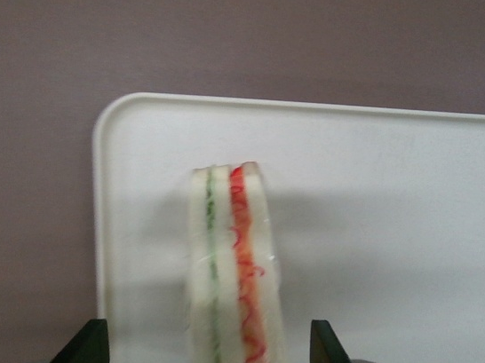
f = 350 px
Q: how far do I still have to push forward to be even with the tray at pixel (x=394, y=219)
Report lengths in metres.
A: 0.117 metres.
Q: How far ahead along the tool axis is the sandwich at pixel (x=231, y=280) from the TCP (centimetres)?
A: 2.3 centimetres.
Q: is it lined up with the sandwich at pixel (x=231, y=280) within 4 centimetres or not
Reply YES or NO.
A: YES.
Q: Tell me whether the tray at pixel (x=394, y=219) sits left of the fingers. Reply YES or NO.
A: NO.
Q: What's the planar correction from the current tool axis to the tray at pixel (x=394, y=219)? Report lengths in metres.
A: Right by 0.139 metres and up by 0.029 metres.
